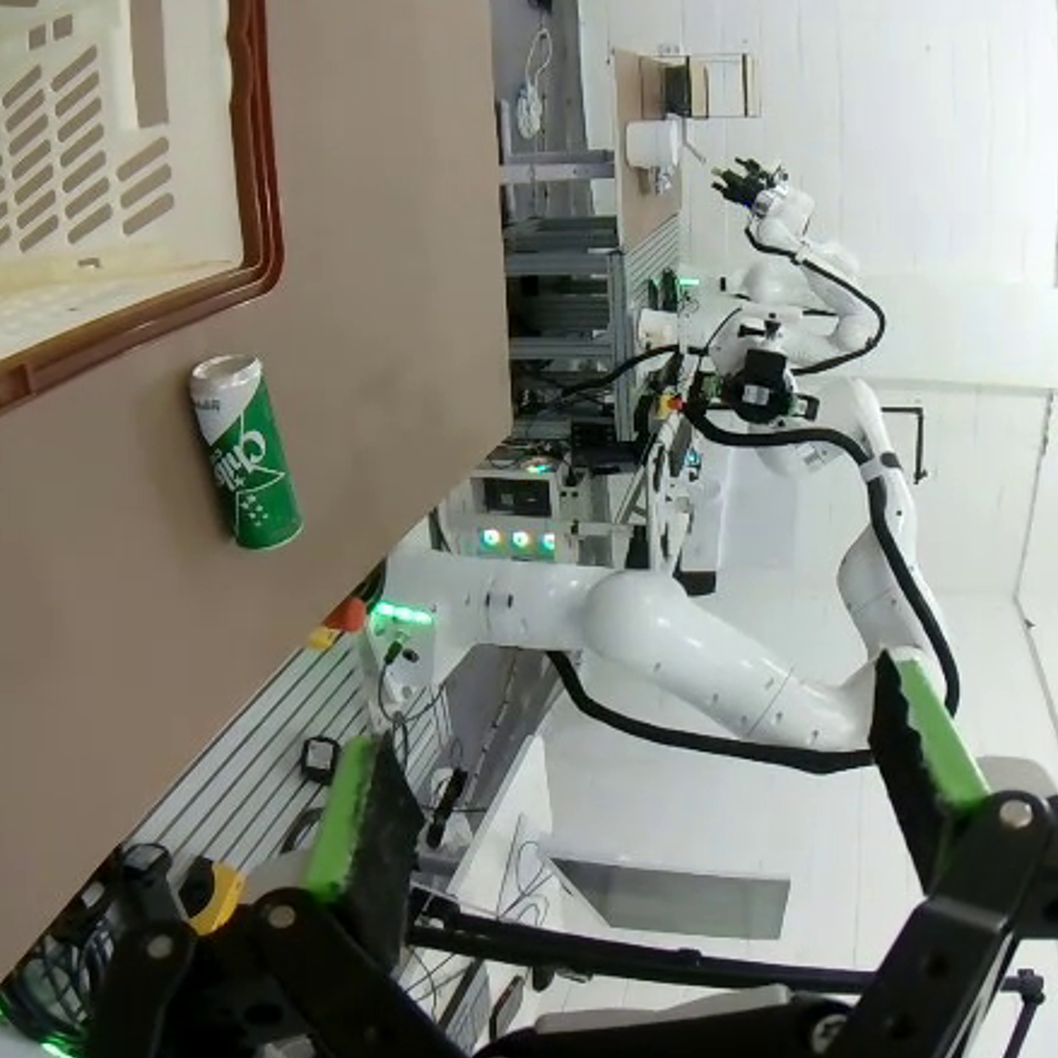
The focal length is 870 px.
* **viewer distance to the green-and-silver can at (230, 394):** 537 mm
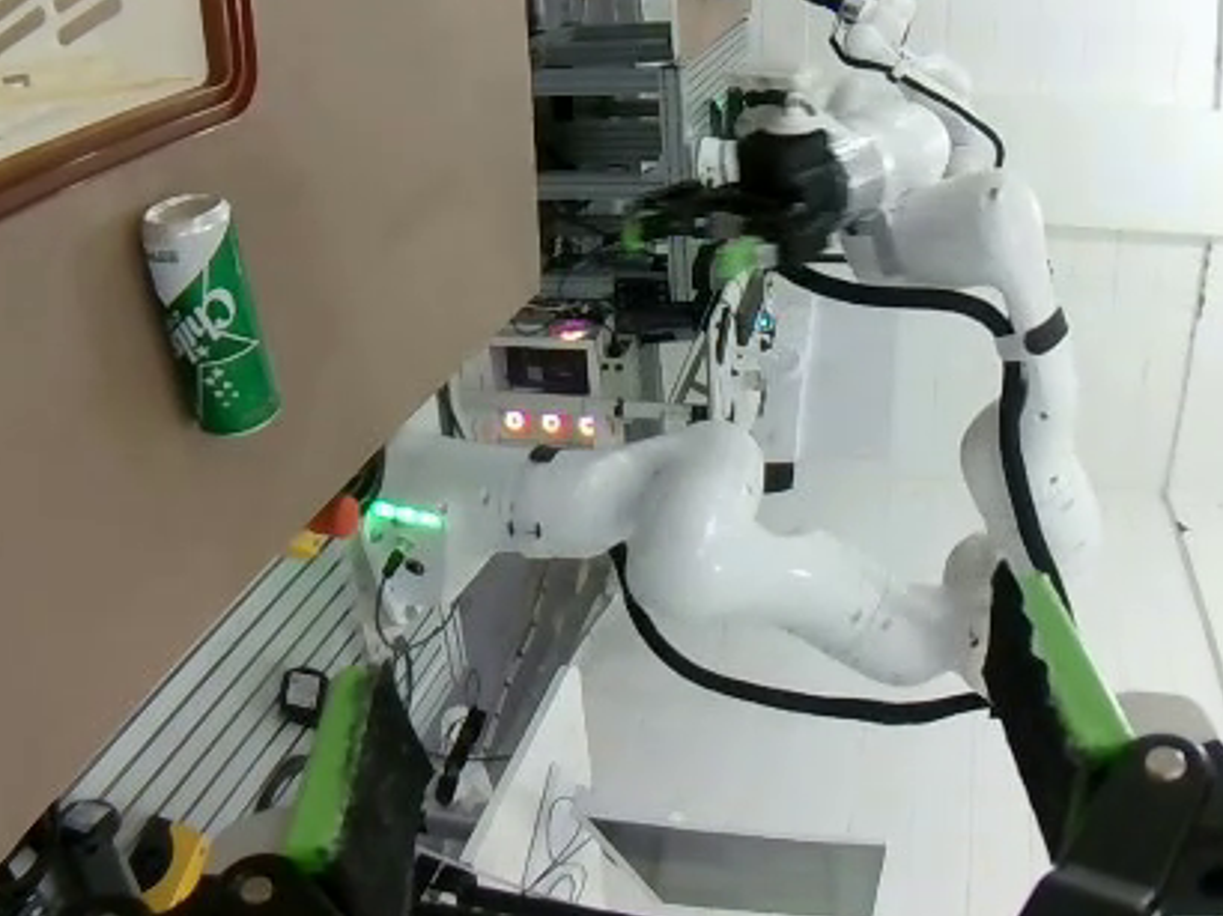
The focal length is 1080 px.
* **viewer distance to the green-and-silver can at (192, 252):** 538 mm
